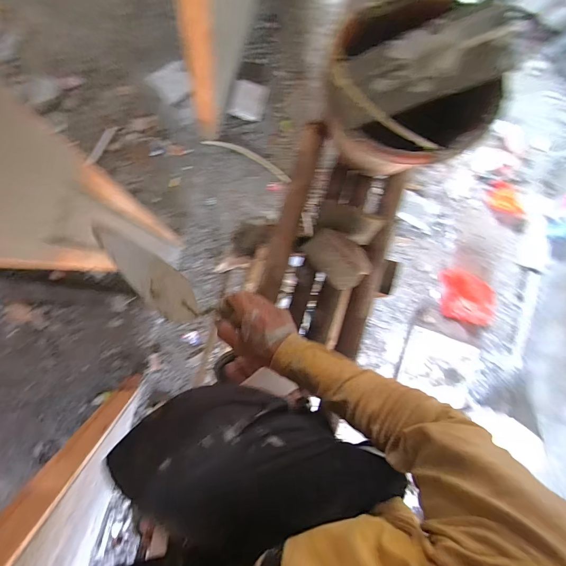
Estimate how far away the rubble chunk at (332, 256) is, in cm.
63.4
